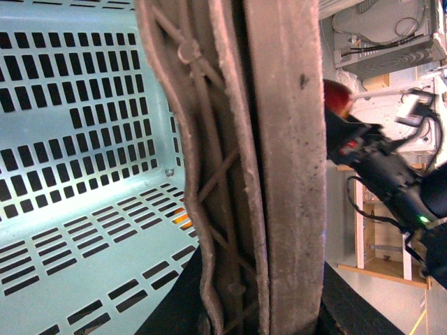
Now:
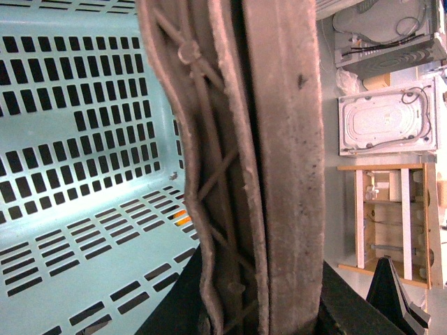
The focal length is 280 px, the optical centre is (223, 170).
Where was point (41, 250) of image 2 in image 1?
[38, 248]
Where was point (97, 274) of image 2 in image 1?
[95, 276]
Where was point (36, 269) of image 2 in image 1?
[33, 267]
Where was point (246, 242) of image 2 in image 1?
moved
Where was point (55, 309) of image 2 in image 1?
[53, 311]
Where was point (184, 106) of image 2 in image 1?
moved
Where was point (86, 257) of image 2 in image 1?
[84, 255]
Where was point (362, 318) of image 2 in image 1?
on the gripper
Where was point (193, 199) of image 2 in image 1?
moved
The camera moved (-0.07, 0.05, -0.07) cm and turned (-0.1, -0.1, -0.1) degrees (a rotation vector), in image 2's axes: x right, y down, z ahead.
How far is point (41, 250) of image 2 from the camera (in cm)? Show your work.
Match in image 1: (38, 248)
Lens distortion: small
Corrected for the turn = (38, 248) rotated by (0.1, 0.1, 0.1) degrees = (39, 247)
Parallax in y = 247 - 250 = -3 px, too small to triangulate
Depth ≈ 26.2 cm
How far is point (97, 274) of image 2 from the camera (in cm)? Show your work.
Match in image 1: (95, 276)
Lens distortion: small
Corrected for the turn = (95, 276) rotated by (0.1, 0.1, 0.1) degrees = (95, 275)
Parallax in x = 95 - 97 = -2 px, too small to triangulate
Depth ≈ 23.5 cm
